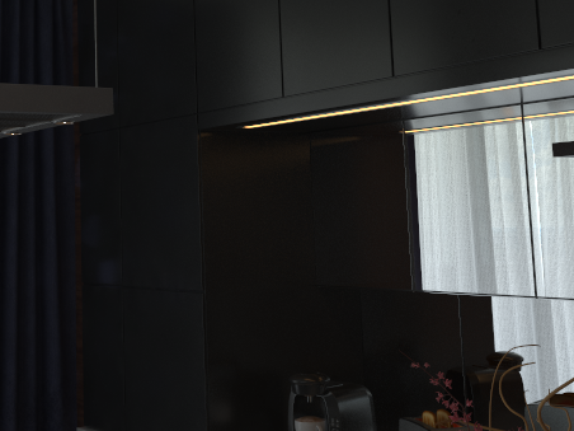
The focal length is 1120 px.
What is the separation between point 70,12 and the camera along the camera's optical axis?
15.2 ft

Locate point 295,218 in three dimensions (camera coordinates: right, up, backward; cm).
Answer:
(3, -1, -406)

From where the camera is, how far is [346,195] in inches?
156

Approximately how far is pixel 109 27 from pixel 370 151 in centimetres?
121

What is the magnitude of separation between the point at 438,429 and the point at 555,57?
1.27m

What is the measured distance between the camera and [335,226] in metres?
4.01

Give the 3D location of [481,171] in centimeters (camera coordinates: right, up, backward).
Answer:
(58, 14, -345)

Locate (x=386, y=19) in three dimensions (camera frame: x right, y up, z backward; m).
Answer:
(0.27, 0.53, -3.04)

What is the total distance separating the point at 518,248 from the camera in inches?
132

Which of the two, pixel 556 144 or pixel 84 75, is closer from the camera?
pixel 556 144

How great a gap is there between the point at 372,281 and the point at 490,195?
0.61 metres

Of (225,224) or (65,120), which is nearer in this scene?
(65,120)

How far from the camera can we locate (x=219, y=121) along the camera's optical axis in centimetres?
372

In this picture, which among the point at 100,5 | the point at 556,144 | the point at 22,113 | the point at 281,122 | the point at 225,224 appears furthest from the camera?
the point at 100,5

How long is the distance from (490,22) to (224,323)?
157cm

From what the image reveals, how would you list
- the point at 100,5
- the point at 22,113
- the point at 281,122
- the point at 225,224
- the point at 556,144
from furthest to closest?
the point at 100,5 → the point at 225,224 → the point at 281,122 → the point at 556,144 → the point at 22,113

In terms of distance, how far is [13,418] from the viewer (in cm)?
441

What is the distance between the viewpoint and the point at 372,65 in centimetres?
309

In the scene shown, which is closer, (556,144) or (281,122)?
(556,144)

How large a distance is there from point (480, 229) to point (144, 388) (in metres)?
1.42

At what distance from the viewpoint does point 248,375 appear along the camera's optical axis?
3926 millimetres

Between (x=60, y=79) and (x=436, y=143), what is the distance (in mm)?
1769

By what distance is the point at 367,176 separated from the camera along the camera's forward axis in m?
3.87
